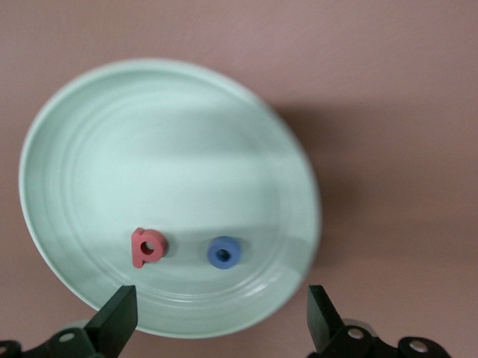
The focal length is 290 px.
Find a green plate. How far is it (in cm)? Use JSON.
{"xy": [90, 134], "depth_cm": 19.1}
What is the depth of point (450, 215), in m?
0.196
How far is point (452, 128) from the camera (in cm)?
17.7
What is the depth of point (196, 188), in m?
0.201
